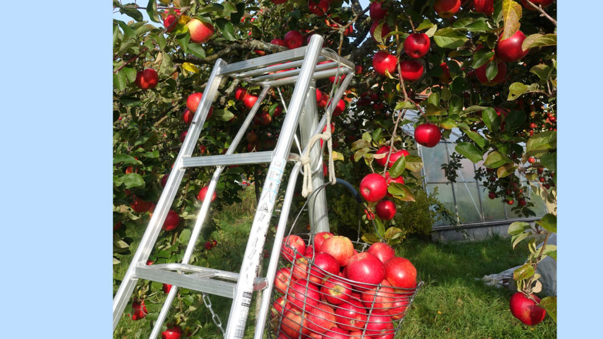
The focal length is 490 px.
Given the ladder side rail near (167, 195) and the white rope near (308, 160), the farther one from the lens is the ladder side rail.
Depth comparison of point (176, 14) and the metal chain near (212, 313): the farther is point (176, 14).
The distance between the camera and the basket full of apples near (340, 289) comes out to 119 cm.
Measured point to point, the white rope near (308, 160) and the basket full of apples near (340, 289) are 32 cm apart.
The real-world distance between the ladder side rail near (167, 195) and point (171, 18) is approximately 49 cm.
